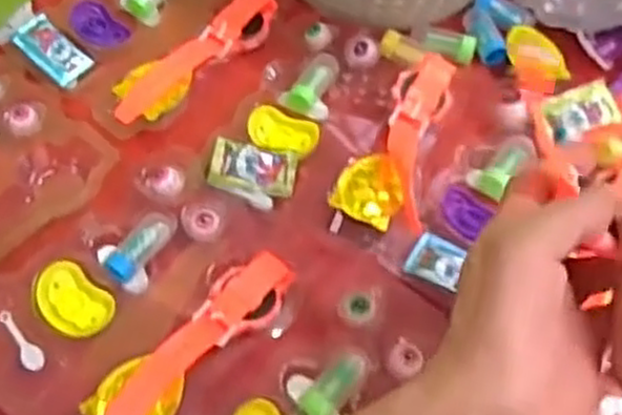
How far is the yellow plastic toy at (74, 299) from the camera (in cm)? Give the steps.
Edge pixels: (39, 272), (103, 330)
Actual size ≈ 4.8 cm
Apparent size = √((103 - 39)² + (330 - 272)²) = 86 px
Focal length ≈ 780 px
Distance from the camera = focal length × actual size / apparent size = 780 × 4.8 / 86 = 43.5 cm
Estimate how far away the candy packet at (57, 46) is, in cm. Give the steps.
Edge pixels: (22, 24), (82, 79)
Actual size ≈ 5.6 cm
Apparent size = √((82 - 22)² + (79 - 24)²) = 81 px
Distance from the camera = focal length × actual size / apparent size = 780 × 5.6 / 81 = 53.9 cm
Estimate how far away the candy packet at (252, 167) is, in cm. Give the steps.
Edge pixels: (210, 156), (296, 178)
Actual size ≈ 5.5 cm
Apparent size = √((296 - 210)² + (178 - 156)²) = 89 px
Distance from the camera = focal length × actual size / apparent size = 780 × 5.5 / 89 = 48.2 cm
